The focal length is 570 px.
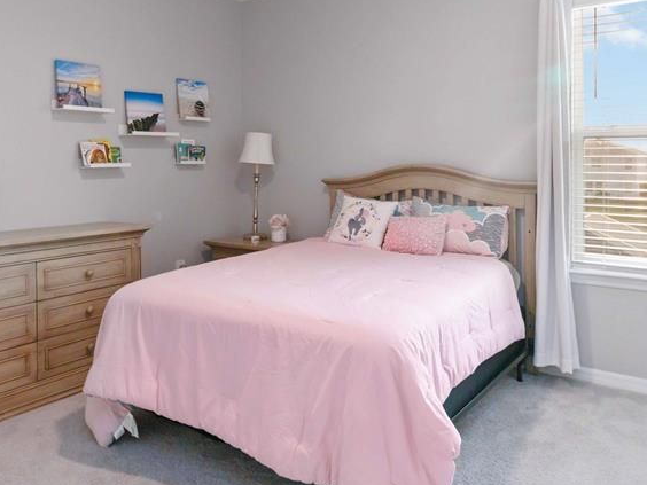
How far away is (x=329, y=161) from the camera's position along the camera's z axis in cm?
428

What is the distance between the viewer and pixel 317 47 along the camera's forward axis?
423cm

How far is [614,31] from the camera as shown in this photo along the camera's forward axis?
3163mm

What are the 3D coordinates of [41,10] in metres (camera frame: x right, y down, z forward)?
(-1.68, -1.38, 3.15)

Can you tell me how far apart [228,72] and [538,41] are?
7.93 feet

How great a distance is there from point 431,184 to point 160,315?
212 centimetres

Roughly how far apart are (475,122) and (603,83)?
740 mm

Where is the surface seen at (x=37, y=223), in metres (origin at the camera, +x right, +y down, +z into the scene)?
(-1.71, -0.12, 3.28)

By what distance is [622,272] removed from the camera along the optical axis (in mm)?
3227

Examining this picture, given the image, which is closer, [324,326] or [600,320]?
[324,326]

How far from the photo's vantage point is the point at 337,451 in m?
1.85

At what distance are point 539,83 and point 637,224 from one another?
94cm

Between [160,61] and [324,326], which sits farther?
[160,61]

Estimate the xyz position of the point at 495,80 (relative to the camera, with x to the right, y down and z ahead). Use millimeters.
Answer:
(1059, -1013, 3509)

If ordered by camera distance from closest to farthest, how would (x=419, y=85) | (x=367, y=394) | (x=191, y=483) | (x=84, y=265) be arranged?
1. (x=367, y=394)
2. (x=191, y=483)
3. (x=84, y=265)
4. (x=419, y=85)

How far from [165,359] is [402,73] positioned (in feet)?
8.44

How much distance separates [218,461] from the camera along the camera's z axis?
2.39 meters

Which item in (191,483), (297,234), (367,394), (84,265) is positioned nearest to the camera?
(367,394)

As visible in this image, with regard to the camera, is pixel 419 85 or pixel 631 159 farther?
pixel 419 85

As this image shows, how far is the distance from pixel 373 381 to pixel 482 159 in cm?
223

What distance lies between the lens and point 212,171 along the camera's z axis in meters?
4.48

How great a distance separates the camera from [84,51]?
11.2 feet

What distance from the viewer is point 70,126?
340 cm
